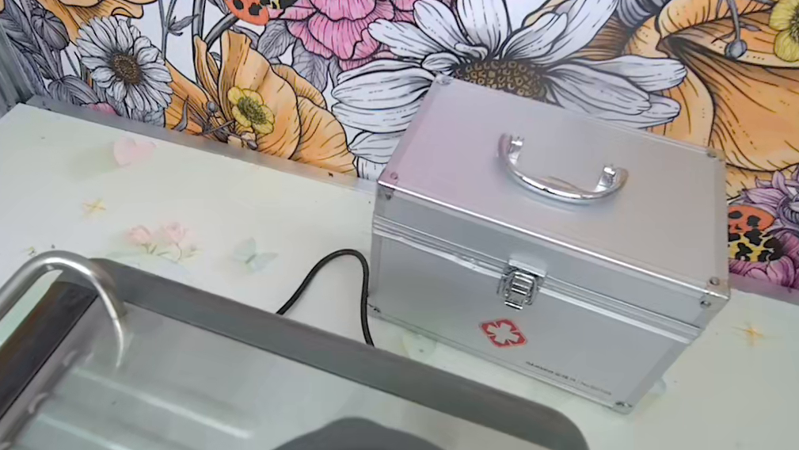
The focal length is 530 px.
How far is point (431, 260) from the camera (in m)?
0.444
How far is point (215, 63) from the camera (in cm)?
61.3
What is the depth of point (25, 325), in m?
0.191
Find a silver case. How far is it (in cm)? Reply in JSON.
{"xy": [625, 257], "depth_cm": 37.9}
